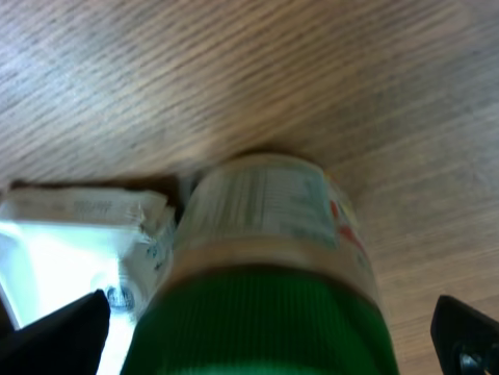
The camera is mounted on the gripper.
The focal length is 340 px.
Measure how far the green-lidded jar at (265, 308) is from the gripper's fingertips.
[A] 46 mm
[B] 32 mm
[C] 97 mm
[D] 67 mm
[B]
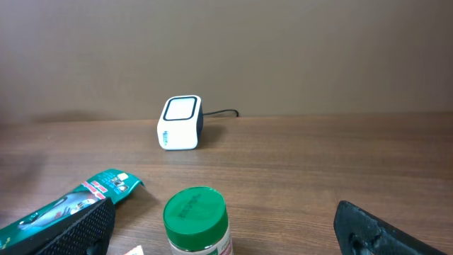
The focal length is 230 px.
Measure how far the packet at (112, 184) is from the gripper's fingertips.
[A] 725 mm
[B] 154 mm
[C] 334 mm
[C]
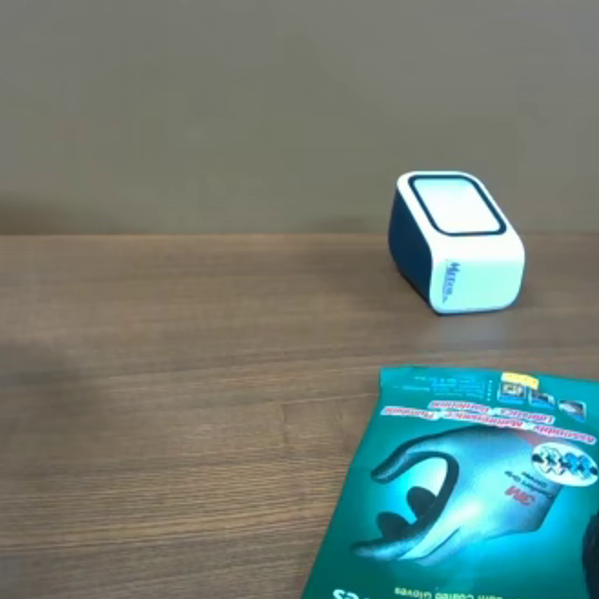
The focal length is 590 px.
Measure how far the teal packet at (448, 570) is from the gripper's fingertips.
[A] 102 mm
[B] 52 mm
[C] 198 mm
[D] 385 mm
[C]
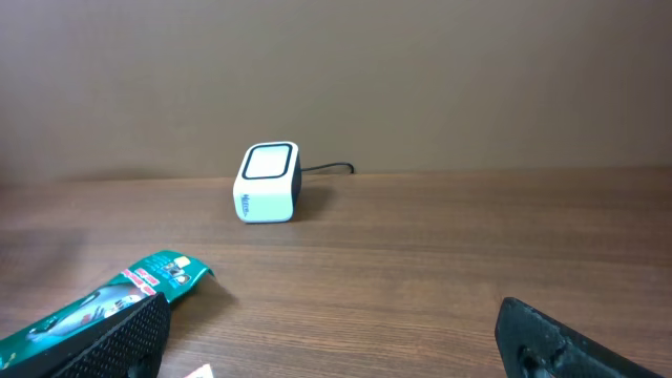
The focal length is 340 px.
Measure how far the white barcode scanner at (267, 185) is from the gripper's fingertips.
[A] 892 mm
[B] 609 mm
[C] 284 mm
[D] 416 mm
[D]
